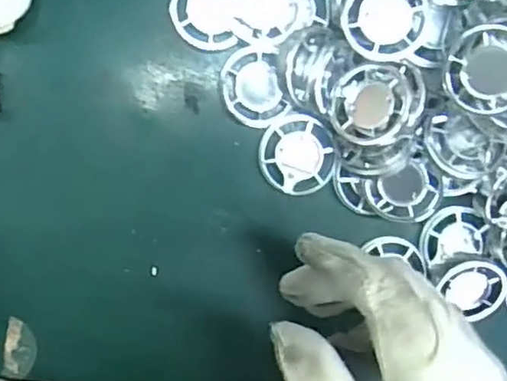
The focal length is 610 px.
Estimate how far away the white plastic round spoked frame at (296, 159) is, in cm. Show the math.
Opposite edges: (296, 113), (296, 196)
Real size ≈ 4.2 cm
Size in pixels = 196 − 113 = 83 px
Distance = focal length × real size / size in pixels = 610 × 4.2 / 83 = 30.9 cm
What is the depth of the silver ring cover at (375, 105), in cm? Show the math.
Opposite edges: (330, 103), (412, 103)
Real size ≈ 3.8 cm
Size in pixels = 412 − 330 = 82 px
Distance = focal length × real size / size in pixels = 610 × 3.8 / 82 = 28.3 cm
